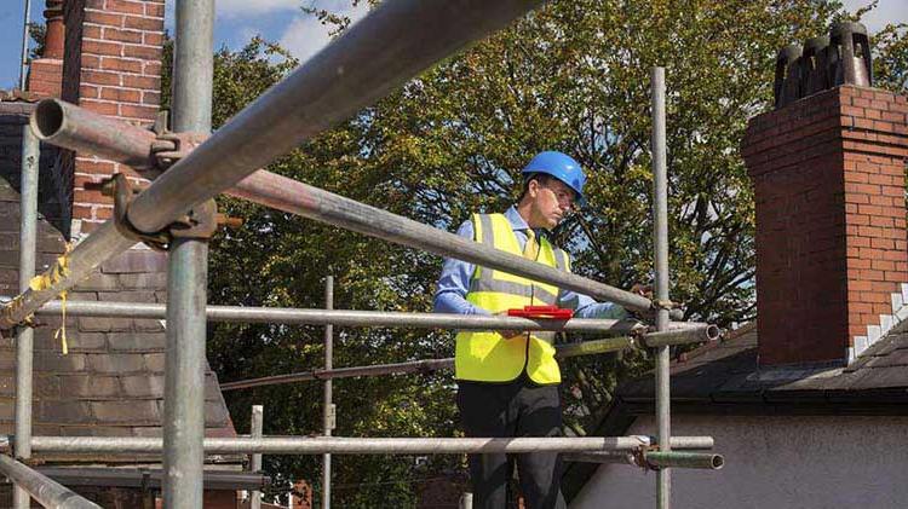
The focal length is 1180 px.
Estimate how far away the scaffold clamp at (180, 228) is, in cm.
186.1
